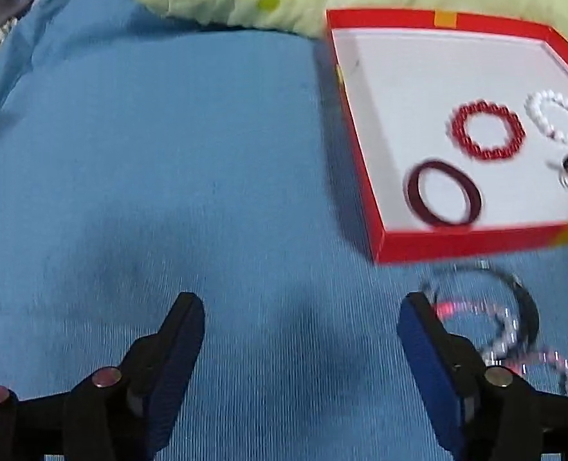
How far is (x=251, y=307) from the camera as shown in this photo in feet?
0.650

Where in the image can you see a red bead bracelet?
(487, 130)

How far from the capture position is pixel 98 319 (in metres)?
0.196

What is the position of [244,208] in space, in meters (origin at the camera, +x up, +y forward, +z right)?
(0.013, 0.236, -0.024)

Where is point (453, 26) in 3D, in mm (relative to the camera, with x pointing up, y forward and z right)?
(210, 343, 175)

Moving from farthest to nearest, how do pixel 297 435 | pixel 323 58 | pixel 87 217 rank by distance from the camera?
pixel 323 58
pixel 87 217
pixel 297 435

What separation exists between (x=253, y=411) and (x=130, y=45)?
39.0 centimetres

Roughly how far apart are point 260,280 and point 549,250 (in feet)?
0.576

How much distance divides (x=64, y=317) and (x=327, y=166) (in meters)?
0.188

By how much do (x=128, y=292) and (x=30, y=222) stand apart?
0.345 feet

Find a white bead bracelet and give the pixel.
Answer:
(557, 115)

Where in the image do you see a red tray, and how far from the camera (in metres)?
[524,239], 0.192 metres

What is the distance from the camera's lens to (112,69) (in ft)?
1.153

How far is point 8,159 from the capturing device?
0.278m

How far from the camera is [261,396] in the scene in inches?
6.76

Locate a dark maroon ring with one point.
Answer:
(444, 193)

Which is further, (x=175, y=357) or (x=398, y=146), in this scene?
(x=398, y=146)

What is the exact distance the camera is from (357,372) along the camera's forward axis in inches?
6.92

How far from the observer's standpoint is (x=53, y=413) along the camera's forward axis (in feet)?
0.227

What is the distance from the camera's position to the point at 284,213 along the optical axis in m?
0.233
